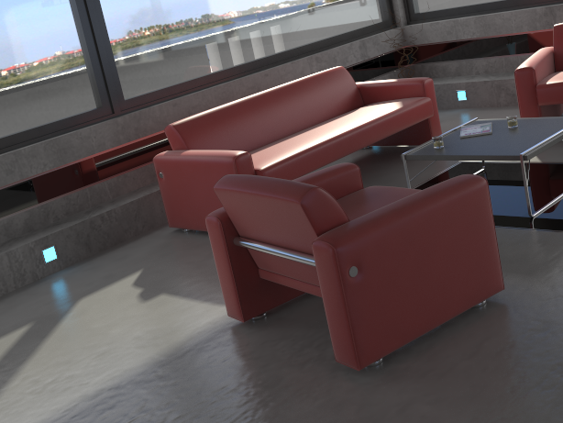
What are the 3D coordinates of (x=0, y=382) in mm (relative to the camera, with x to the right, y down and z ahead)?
(-1576, 955, 4564)

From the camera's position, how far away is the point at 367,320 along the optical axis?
12.3 feet

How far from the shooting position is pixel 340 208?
3.85 m

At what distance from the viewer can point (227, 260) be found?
176 inches

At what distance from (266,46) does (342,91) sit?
44.8 inches

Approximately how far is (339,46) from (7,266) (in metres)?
4.68

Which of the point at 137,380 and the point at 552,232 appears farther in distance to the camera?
the point at 552,232

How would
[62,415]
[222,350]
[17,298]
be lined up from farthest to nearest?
[17,298]
[222,350]
[62,415]

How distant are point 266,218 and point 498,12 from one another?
19.7 ft

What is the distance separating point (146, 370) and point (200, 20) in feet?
14.5

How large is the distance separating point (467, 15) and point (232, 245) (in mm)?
5951

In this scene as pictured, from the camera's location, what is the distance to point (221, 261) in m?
4.52

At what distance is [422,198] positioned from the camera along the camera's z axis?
395 cm

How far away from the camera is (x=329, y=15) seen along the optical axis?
360 inches

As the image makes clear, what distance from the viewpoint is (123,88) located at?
727 cm

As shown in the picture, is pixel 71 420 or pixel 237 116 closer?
pixel 71 420

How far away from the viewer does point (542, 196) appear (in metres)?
5.73

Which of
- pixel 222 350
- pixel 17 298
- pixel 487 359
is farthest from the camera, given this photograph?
pixel 17 298

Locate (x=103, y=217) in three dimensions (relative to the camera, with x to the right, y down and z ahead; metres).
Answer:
(-1.47, 0.05, 6.66)

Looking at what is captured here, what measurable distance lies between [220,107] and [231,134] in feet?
0.89

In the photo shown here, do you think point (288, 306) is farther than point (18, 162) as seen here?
No

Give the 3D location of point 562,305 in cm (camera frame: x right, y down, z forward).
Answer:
(138, 46, 409)

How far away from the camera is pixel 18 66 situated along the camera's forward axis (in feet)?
21.5
